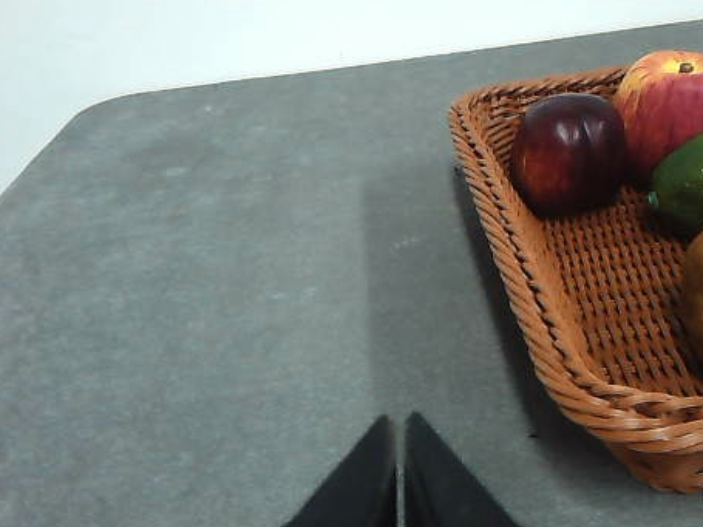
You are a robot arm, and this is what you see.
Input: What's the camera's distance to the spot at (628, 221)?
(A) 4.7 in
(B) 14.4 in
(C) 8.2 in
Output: B
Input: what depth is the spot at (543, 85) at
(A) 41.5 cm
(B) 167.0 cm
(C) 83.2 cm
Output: A
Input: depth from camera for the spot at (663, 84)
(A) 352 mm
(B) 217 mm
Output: A
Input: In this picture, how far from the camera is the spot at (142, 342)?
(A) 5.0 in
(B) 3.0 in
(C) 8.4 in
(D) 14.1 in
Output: D
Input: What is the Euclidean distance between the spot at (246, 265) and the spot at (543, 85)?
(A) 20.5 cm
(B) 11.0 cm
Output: A
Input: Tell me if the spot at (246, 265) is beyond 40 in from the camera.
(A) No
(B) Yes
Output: A
